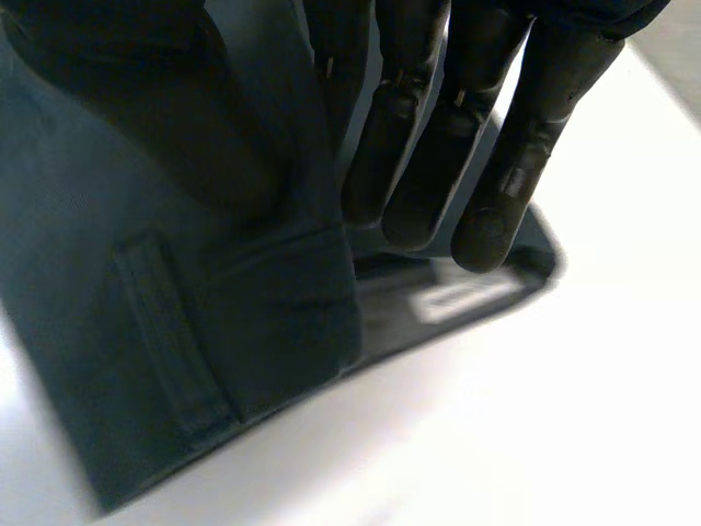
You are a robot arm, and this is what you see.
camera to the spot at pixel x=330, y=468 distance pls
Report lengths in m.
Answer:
It's roughly 0.200 m from the lens.
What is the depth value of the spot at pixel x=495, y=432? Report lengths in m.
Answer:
The depth is 0.229 m.
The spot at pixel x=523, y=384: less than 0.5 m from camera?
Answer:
yes
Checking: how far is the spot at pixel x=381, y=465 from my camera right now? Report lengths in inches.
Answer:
It's about 8.0 in away.
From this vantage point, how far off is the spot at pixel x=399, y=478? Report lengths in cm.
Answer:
Maybe 20.3 cm.
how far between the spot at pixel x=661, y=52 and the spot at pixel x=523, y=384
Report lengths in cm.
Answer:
Straight line: 54.9 cm.
